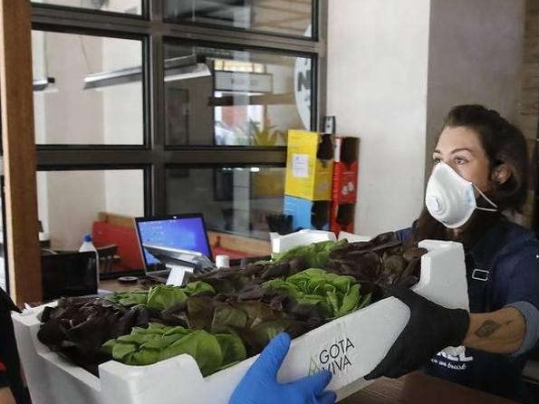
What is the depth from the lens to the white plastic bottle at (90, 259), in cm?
357.2
